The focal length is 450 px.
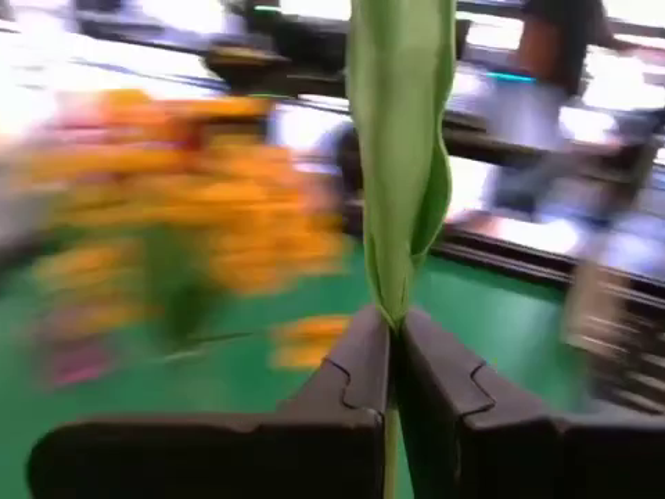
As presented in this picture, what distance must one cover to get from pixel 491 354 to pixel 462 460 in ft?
1.741

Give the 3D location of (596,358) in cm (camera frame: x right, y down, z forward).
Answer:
(33.2, 13.7, 54.9)

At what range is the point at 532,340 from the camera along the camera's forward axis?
22.53 inches

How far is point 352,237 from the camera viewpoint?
0.709 metres

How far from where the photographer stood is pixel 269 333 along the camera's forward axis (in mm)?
555

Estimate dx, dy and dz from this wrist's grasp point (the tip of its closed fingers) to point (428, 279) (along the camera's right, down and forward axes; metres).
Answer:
(0.130, 0.024, 0.556)

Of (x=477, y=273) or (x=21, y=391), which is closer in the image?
(x=21, y=391)

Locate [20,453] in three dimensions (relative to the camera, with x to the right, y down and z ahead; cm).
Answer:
(-28.5, 18.7, 41.3)

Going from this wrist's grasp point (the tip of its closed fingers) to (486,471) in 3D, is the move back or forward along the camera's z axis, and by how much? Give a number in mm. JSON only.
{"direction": "back", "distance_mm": 59}

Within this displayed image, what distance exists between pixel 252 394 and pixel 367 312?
415 mm

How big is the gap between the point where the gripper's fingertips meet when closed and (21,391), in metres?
0.505

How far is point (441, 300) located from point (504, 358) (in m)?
0.120

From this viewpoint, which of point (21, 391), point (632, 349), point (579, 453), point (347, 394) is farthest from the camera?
point (632, 349)

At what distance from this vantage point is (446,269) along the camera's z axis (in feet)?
2.257

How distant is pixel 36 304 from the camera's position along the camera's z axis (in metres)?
0.572

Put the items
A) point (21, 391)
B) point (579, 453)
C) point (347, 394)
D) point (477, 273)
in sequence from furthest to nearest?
1. point (477, 273)
2. point (21, 391)
3. point (347, 394)
4. point (579, 453)

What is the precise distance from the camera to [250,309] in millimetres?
588

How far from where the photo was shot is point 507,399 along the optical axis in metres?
0.063

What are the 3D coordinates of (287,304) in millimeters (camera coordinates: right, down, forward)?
(-60, 73, 600)

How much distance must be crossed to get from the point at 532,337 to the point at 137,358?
48.7cm

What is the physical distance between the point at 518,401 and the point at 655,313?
68.8 cm

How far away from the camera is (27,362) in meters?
0.498

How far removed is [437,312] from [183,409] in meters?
0.337

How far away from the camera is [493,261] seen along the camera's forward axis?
0.692 m

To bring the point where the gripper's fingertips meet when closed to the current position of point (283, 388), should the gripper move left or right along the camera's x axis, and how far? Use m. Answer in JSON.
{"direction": "left", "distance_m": 0.067}

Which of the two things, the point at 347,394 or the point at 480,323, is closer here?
the point at 347,394

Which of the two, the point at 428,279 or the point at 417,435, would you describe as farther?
the point at 428,279
